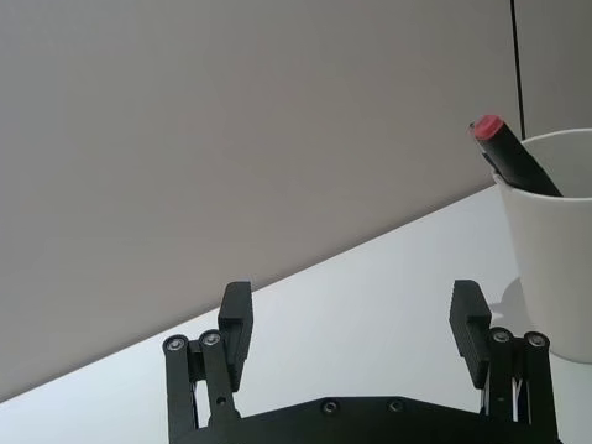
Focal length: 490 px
Is it the case that point <10, 84> lies farther from the camera than point <162, 239>?
no
Estimate depth: point <10, 341>.
about 14.9 in
How far away from the viewer does point <345, 126> sit?
about 15.9 in
Please report the distance between the lens and point <566, 12>.
about 17.2 in
How far from the camera would you say point <6, 12> is?
about 12.0 in
